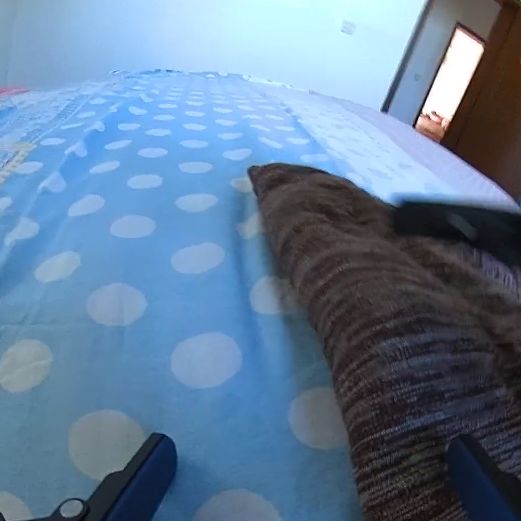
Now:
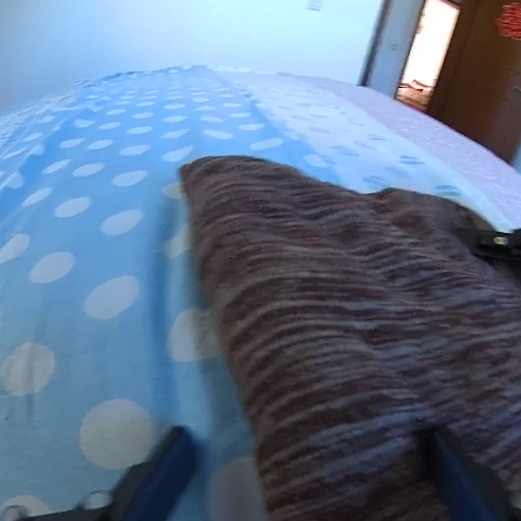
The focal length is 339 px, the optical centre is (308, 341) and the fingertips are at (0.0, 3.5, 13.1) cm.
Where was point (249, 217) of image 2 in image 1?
[317, 215]
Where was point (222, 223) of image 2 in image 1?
[297, 217]
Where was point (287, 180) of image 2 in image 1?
[344, 191]
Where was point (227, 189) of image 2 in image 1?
[299, 193]
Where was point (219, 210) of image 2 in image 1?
[294, 208]
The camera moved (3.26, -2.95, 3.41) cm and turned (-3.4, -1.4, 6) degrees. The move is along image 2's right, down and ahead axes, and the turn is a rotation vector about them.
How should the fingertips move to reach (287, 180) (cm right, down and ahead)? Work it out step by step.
In image 1: (344, 191)
Lens distortion: too large to triangulate
Depth ≈ 17.1 cm
Right of the camera ≈ -1.1 cm
Down from the camera ≈ -8.9 cm
From the fingertips = (right, down, depth) - fingertips = (-1.1, -8.9, 17.1) - (0.0, 3.5, 13.1) = (-1.1, -12.4, 4.0) cm
If I closed now, would that point be between the fingertips? no
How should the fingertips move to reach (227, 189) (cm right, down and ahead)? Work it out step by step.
In image 1: (299, 193)
Lens distortion: too large to triangulate
Depth ≈ 15.3 cm
Right of the camera ≈ -4.0 cm
Down from the camera ≈ -7.5 cm
From the fingertips = (right, down, depth) - fingertips = (-4.0, -7.5, 15.3) - (0.0, 3.5, 13.1) = (-4.0, -11.0, 2.2) cm
If I closed now, would that point be between the fingertips? no
